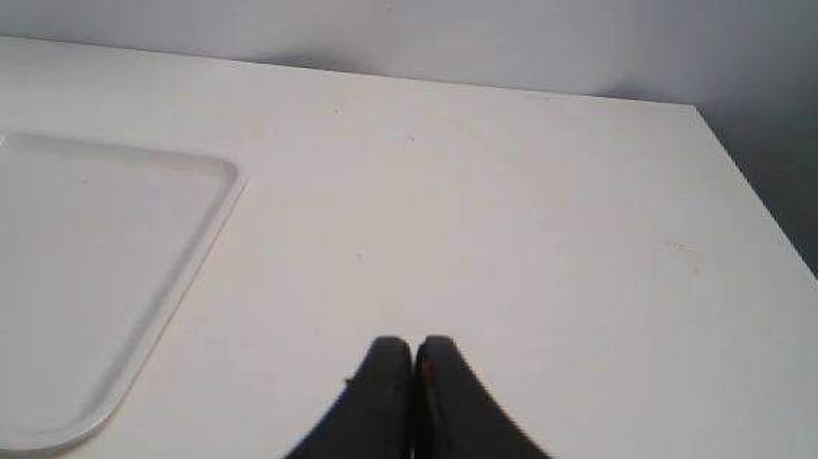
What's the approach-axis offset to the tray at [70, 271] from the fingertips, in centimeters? Roughly 27.7 cm
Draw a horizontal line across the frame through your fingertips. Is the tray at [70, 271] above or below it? Above
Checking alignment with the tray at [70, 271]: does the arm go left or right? Left
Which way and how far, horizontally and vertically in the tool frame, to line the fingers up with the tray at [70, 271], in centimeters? 18.7 cm to the left and 9.4 cm down
